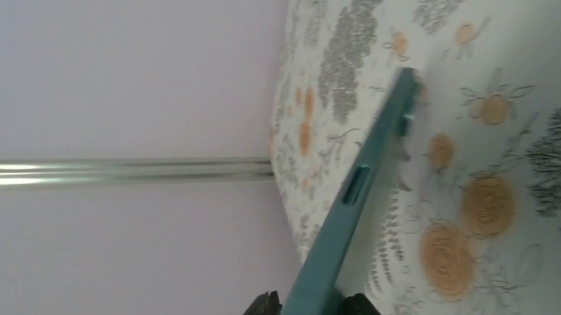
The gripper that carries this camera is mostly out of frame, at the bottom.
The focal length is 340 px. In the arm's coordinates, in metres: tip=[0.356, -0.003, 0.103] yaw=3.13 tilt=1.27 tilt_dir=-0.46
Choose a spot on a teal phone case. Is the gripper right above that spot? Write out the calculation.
Teal phone case: pixel (346, 209)
Going straight down, the gripper lands at: (557, 278)
Error right in the picture ≈ 0.002 m
Error up in the picture ≈ 0.029 m
Picture right, in the arm's axes = (cos(yaw), sin(yaw)) = (cos(3.13), sin(3.13)) = (-1.000, 0.012)
Picture up, in the arm's axes = (-sin(yaw), cos(yaw)) = (-0.012, -1.000)
Move = error right · picture right + error up · picture up = 0.002 · (-1.000, 0.012) + 0.029 · (-0.012, -1.000) = (-0.002, -0.029) m
Goal = tip + move = (0.356, -0.003) + (-0.002, -0.029) = (0.354, -0.032) m
Distance to move = √((-0.002)² + (-0.029)²) = 0.029 m
Lined up (within 0.02 m)? 0.029 ≥ 0.02, so no
